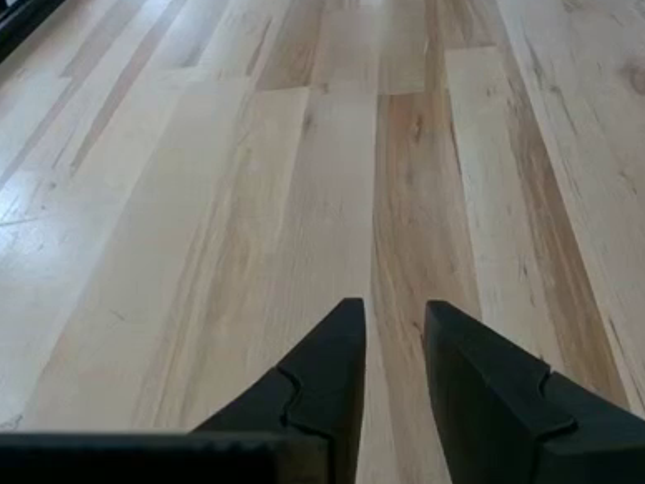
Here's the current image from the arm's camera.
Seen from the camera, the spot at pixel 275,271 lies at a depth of 24.2 cm.
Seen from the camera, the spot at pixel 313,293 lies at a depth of 22.9 cm.
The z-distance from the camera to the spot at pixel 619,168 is 24.9 cm.
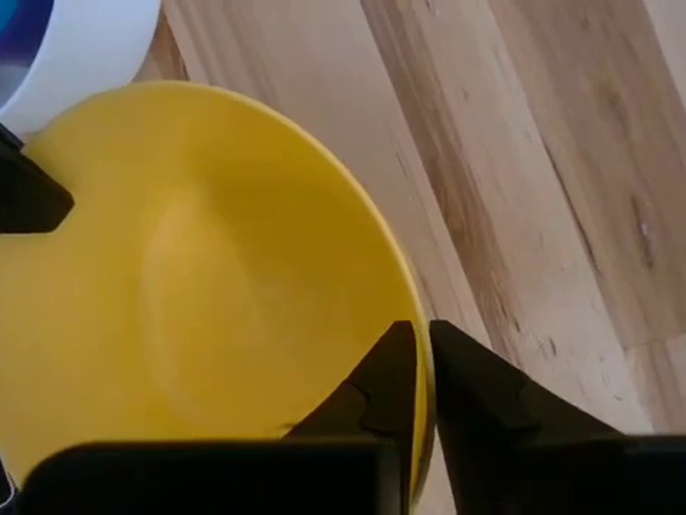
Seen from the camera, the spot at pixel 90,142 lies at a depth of 11.7 cm.
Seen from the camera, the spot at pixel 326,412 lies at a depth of 6.4 cm.
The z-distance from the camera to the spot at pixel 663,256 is 14.8 cm.
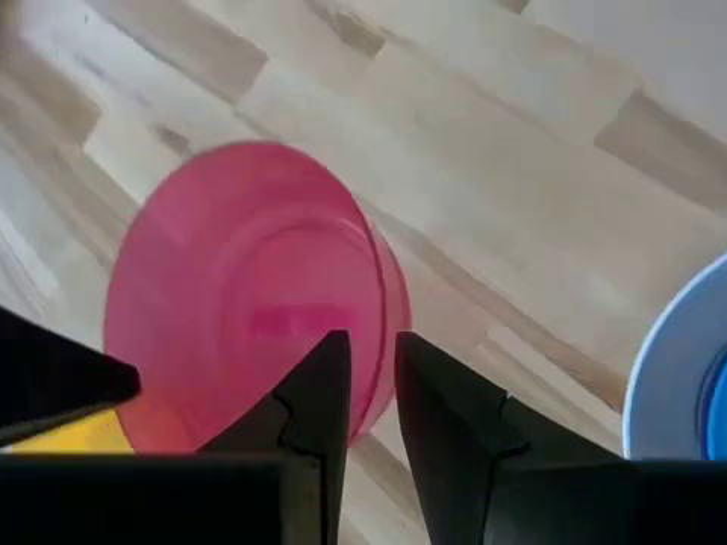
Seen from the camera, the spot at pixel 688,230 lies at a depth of 22.4 cm.
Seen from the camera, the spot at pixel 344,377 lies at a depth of 8.2 cm.
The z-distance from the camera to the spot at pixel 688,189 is 22.6 cm.
